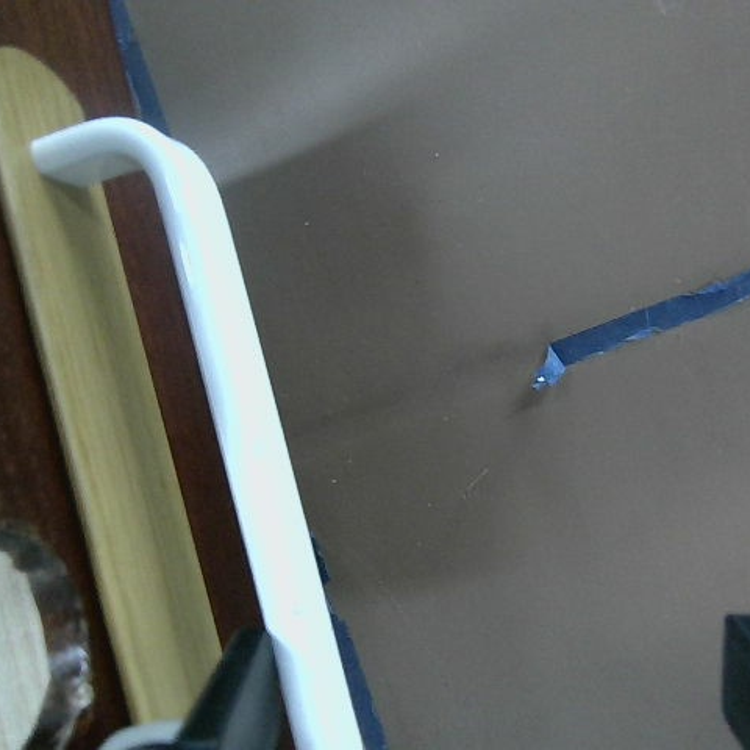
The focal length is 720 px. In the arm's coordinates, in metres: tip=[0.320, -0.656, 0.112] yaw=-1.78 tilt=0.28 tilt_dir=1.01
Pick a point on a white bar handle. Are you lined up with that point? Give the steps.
White bar handle: pixel (91, 152)
Spot straight below the gripper: (556, 534)
Error right in the picture ≈ -0.071 m
Error up in the picture ≈ 0.104 m
Picture right, in the arm's axes = (cos(yaw), sin(yaw)) = (cos(-1.78), sin(-1.78)) = (-0.208, -0.978)
Picture up, in the arm's axes = (-sin(yaw), cos(yaw)) = (0.978, -0.208)
Move = error right * picture right + error up * picture up = -0.071 * (-0.208, -0.978) + 0.104 * (0.978, -0.208) = (0.116, 0.048) m
Target = tip + move = (0.320, -0.656) + (0.116, 0.048) = (0.436, -0.608) m
Distance to move = sqrt(0.116^2 + 0.048^2) = 0.126 m
Lined up (within 0.02 m)? 0.126 >= 0.02, so no
